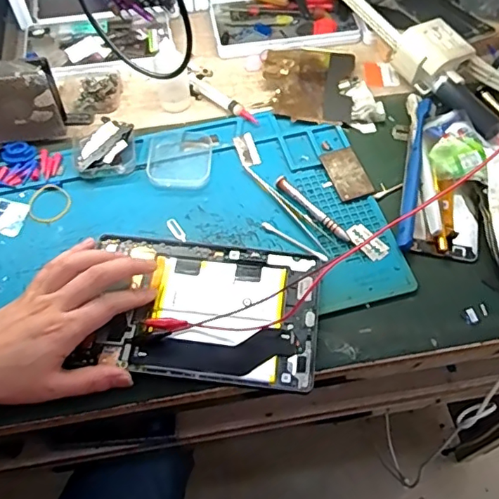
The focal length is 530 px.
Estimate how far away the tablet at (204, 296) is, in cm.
45.7
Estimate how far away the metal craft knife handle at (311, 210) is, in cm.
51.4
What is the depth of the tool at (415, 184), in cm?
53.0
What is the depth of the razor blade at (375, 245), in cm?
50.1
